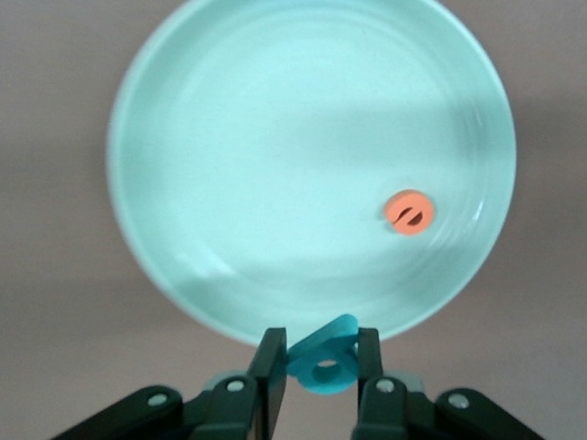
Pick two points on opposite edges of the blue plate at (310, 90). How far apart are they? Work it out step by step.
Actual size ~ 19.5 cm
Opposite edges: (108, 160), (514, 141)
Apparent size = sqrt((514 - 108)**2 + (160 - 141)**2) = 406 px
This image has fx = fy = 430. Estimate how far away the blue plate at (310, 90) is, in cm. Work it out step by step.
Distance = focal length * actual size / apparent size = 430 * 19.5 / 406 = 20.7 cm
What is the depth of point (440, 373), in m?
0.293
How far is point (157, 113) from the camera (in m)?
0.206
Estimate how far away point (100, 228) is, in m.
0.237
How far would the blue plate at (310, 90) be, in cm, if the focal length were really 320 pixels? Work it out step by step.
Distance = focal length * actual size / apparent size = 320 * 19.5 / 406 = 15.4 cm
